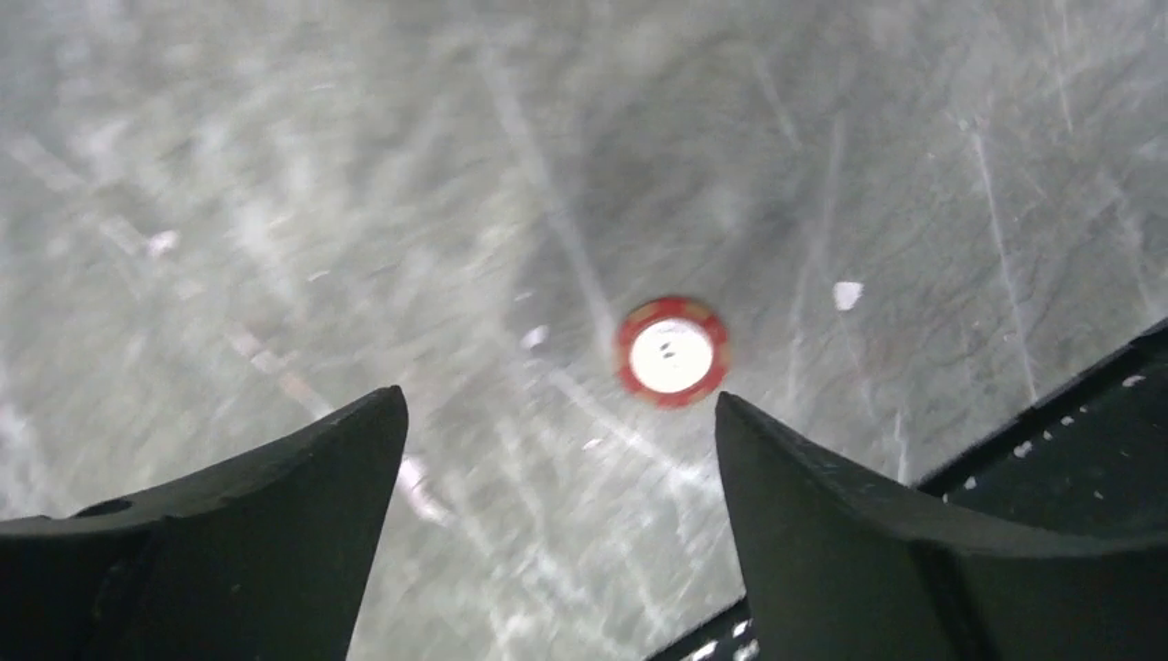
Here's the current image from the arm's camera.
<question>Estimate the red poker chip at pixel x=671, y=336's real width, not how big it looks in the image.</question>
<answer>Approx. 3.9 cm</answer>
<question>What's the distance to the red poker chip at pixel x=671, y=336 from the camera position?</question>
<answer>Approx. 20.7 cm</answer>
